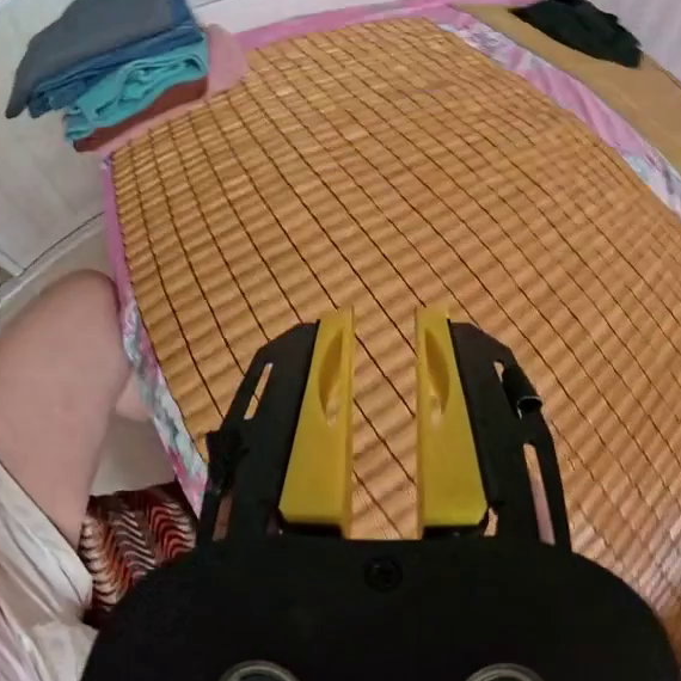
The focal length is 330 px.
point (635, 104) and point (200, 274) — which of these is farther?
point (635, 104)

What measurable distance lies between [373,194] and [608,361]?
0.41 m

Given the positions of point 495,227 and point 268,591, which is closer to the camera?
point 268,591

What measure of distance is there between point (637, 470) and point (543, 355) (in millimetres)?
212

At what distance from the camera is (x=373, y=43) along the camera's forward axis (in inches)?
23.72

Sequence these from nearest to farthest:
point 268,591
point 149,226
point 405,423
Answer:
point 268,591, point 405,423, point 149,226

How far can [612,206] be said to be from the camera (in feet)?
1.42

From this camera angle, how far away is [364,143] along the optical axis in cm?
48.2

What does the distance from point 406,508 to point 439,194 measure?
1.350 ft

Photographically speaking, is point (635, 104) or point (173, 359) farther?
point (635, 104)

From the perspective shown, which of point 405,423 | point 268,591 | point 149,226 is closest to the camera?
point 268,591

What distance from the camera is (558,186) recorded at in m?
0.44

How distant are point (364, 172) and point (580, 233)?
35.0 cm

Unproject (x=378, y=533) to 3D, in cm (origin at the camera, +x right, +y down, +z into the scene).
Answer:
(3.4, 19.8, 31.2)

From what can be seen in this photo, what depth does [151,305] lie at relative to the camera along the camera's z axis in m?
0.41

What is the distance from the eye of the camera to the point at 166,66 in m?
0.40

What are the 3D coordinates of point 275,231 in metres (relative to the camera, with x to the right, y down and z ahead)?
(-0.089, -0.145, 0.432)

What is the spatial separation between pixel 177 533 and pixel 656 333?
0.77 meters

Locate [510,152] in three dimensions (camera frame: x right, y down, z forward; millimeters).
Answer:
(287, -321, 468)

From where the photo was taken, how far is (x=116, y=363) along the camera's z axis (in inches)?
15.88

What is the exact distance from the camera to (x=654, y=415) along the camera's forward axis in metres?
0.33

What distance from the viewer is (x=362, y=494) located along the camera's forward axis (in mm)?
326

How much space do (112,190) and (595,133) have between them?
976 millimetres
